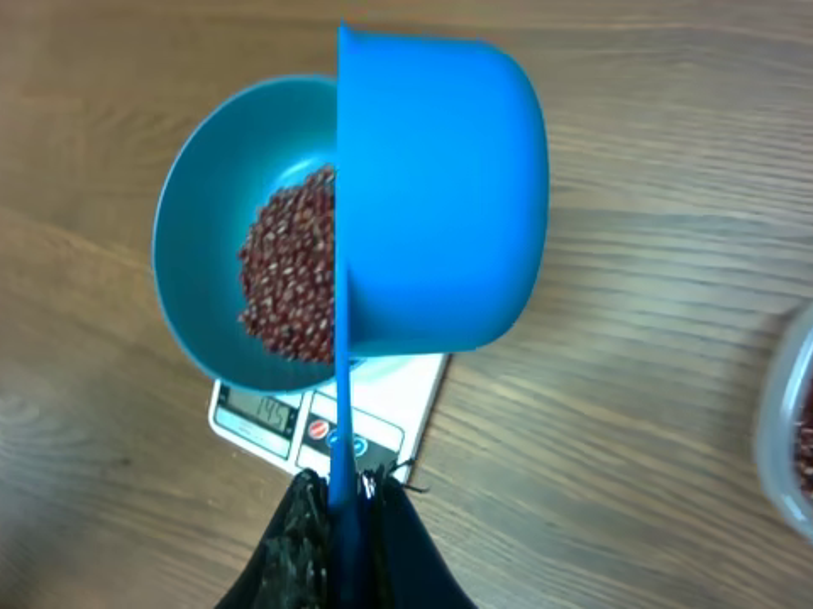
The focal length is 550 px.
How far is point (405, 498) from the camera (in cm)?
8.1
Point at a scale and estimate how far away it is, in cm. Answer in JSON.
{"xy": [270, 411], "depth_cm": 37.8}
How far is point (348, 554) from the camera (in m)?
0.073
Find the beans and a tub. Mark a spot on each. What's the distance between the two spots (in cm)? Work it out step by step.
Beans: pixel (287, 269), depth ≈ 32.3 cm
Tub: pixel (778, 422), depth ≈ 21.6 cm
Difference across the image ≈ 22.0 cm
Depth difference = 32.3 − 21.6 = 10.7 cm
Straight-line distance = √(difference across the image² + depth difference²) = √(22.0² + 10.7²) = 24.5 cm
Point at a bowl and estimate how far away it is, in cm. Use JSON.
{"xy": [192, 237], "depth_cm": 33.8}
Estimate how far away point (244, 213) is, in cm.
35.9
